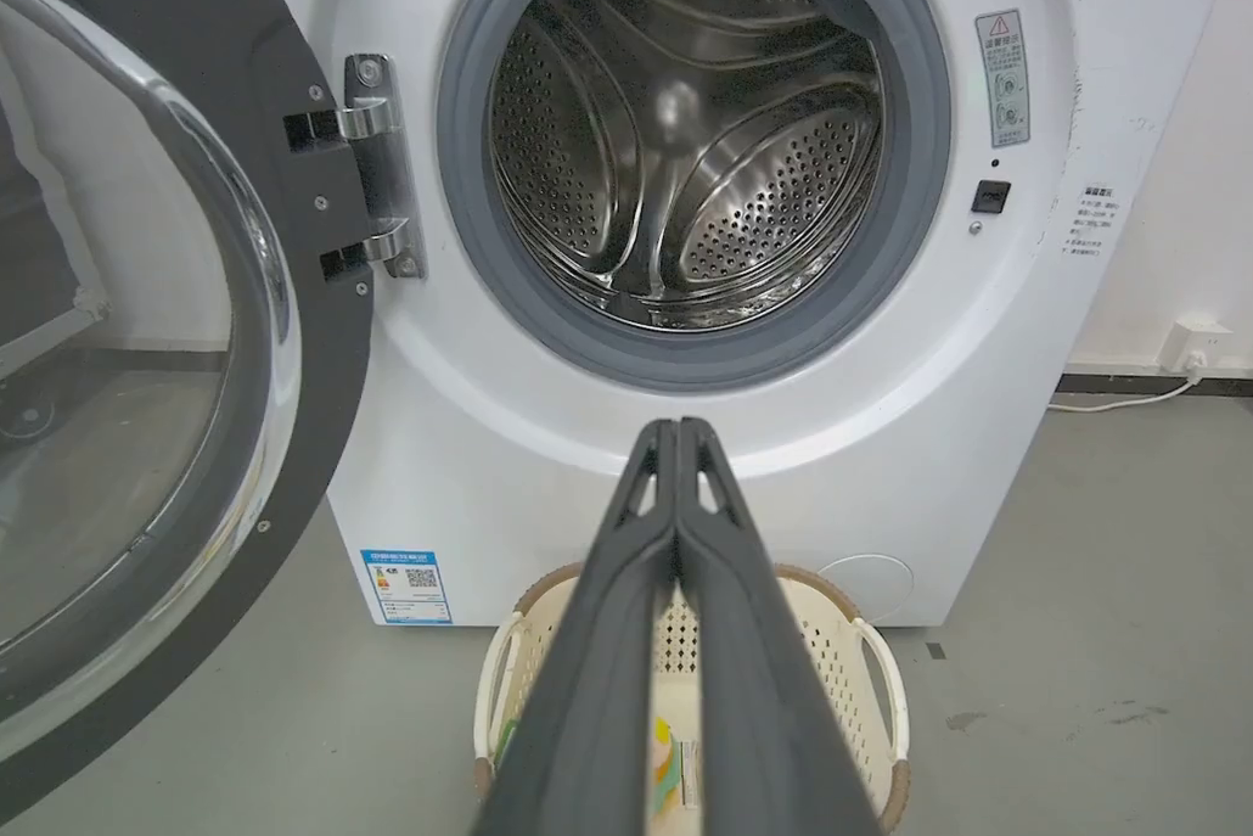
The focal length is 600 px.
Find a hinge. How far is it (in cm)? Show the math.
Position in the image: (370, 123)
Edge pixels: (358, 53), (396, 276)
Size in pixels = sqrt((396 - 358)**2 + (276 - 53)**2) = 226 px
True size ~ 13.9 cm
Distance from the camera = focal length * true size / size in pixels = 600 * 13.9 / 226 = 36.9 cm
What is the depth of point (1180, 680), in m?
0.63
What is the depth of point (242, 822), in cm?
47.9
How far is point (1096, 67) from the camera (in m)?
0.35
